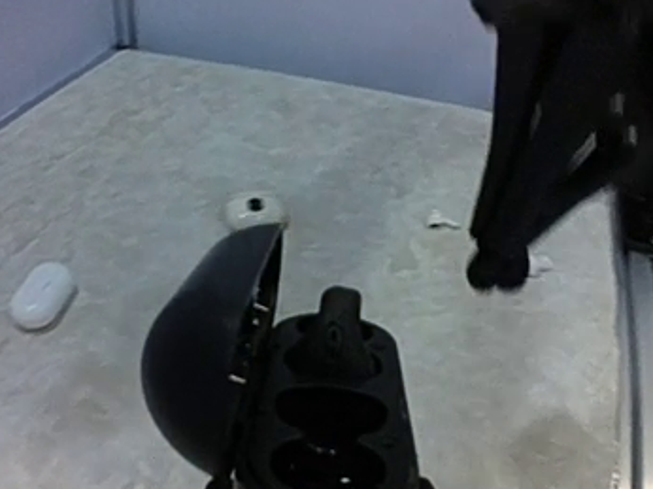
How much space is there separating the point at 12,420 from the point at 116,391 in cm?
7.7

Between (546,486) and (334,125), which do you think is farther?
(334,125)

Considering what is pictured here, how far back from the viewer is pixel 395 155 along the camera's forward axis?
697mm

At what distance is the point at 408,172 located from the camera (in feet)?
2.203

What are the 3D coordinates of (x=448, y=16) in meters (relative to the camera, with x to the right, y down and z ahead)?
(0.162, -0.299, 0.801)

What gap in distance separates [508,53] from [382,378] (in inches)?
5.84

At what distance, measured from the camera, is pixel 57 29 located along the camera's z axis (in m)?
0.817

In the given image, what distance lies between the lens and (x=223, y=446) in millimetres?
75

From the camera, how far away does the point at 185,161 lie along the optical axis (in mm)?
669

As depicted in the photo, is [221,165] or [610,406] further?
[221,165]

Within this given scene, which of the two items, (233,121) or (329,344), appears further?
(233,121)

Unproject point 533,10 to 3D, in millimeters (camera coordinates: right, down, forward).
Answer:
(69, -77, 196)

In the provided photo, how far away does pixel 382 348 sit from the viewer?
98mm

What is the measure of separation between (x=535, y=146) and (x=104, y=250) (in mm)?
438

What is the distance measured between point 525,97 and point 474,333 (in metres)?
0.317

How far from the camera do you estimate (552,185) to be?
19.9 cm

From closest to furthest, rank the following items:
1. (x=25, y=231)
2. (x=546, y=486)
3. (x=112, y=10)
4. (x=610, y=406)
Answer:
(x=546, y=486) → (x=610, y=406) → (x=25, y=231) → (x=112, y=10)

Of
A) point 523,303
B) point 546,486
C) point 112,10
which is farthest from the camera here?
point 112,10

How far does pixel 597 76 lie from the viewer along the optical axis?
0.181 meters

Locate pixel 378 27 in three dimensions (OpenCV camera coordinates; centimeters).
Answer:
(7.2, -29.6, 84.3)

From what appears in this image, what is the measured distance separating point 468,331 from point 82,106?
0.554 meters

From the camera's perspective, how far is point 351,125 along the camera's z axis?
748mm

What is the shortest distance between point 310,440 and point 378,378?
17mm
